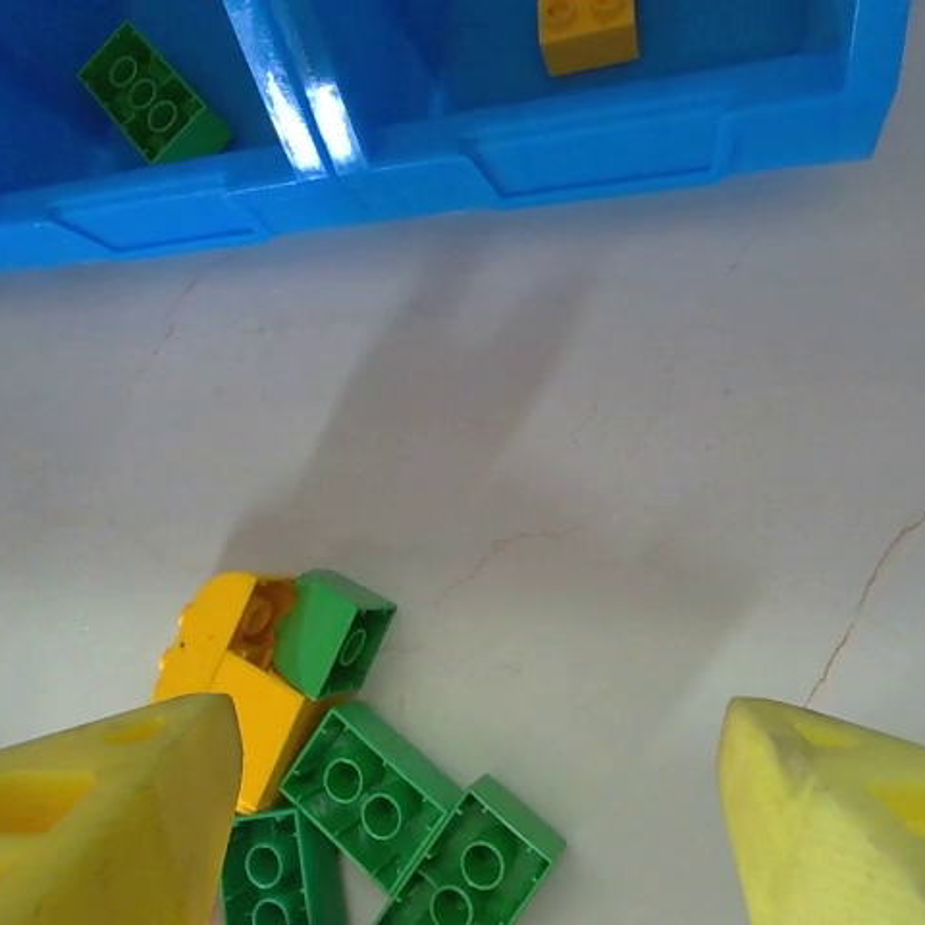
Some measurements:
- Moving the green brick seen at (361,781) horizontally to reach the yellow brick seen at (582,33): right or left?
A. right B. left
- A
- Horizontally in the frame, is the green lego seen at (130,78) to the right or left of the hand?
A. right B. left
- B
- Measured from the green brick seen at (361,781), is the green lego seen at (130,78) up or down in the camera frame?
A. up B. down
- A
